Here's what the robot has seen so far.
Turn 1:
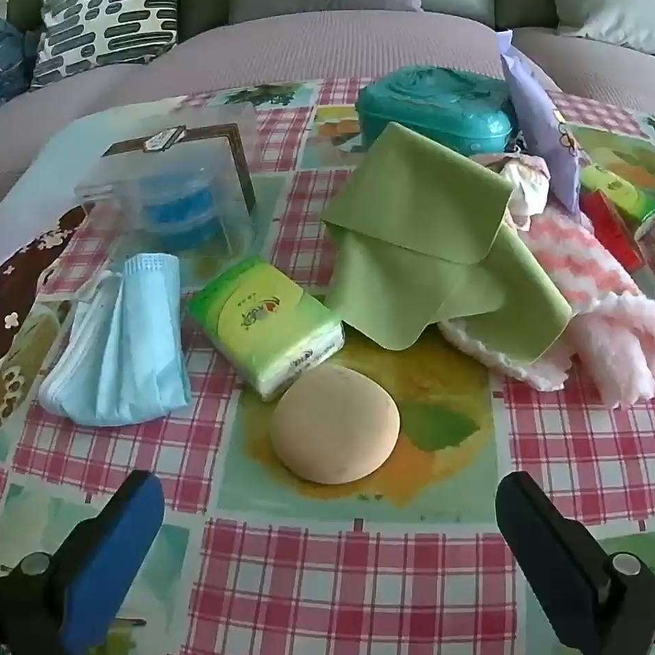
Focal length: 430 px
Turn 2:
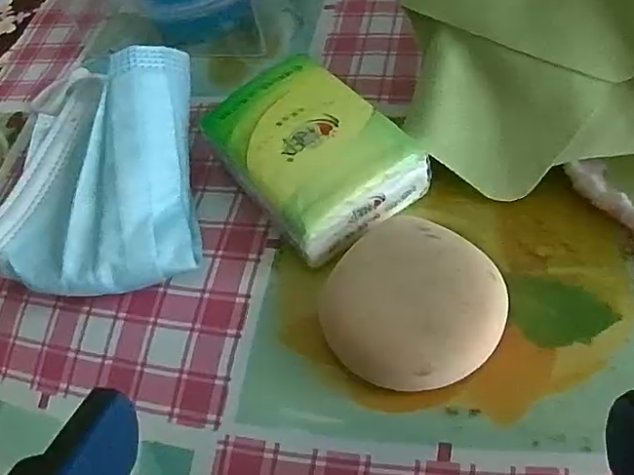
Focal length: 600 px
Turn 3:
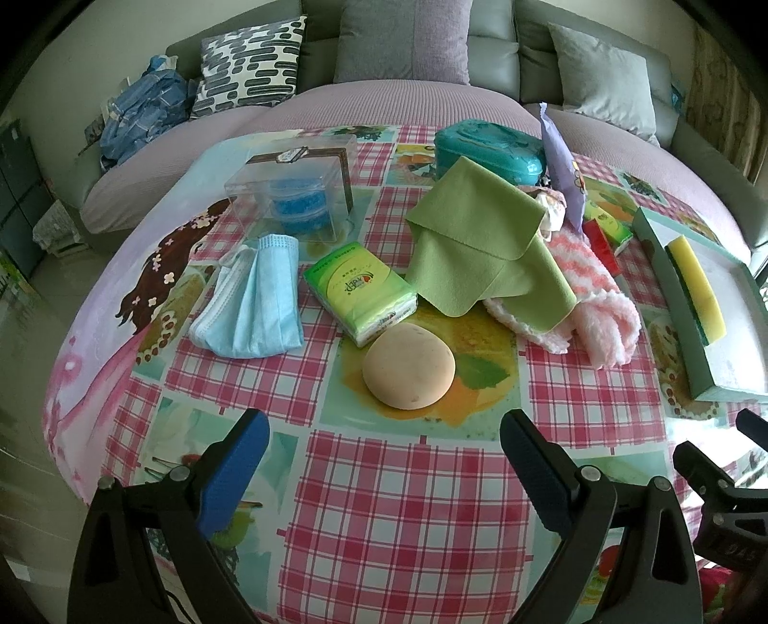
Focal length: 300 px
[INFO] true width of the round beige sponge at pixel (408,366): 4.8cm
